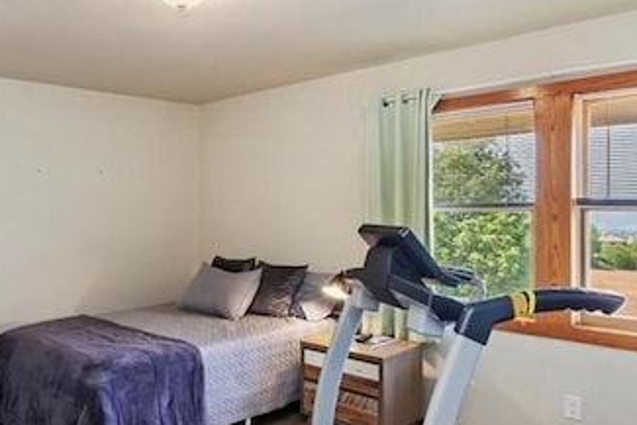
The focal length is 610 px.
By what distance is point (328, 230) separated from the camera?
177 inches

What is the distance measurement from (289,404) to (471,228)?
1602 mm

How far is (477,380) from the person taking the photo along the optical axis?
3765 mm

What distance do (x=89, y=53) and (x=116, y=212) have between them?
1.62 m

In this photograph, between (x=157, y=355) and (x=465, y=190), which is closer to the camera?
(x=157, y=355)

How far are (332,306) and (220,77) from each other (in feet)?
5.93

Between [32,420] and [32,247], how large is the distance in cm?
148

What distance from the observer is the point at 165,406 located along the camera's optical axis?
311 centimetres

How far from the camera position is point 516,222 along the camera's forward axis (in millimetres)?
3714

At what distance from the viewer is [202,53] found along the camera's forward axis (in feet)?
11.9

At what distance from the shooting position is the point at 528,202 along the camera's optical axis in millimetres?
3665

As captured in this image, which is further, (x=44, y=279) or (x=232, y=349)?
(x=44, y=279)

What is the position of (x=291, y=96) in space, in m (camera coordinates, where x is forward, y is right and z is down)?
(4.70, -0.23, -0.90)

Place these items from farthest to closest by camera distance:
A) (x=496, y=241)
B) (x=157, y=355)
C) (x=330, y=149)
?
(x=330, y=149), (x=496, y=241), (x=157, y=355)

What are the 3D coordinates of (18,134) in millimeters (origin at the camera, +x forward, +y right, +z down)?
(4137, -2170, -567)

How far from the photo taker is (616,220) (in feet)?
11.2

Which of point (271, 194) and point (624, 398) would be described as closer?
point (624, 398)

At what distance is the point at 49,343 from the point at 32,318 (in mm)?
1096

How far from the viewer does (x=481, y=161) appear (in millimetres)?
3851

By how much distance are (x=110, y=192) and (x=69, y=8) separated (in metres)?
2.25

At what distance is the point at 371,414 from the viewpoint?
3.49 m

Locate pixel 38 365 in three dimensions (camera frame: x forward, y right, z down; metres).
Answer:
(3.22, -1.55, 0.84)

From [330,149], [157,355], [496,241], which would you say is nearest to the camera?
[157,355]
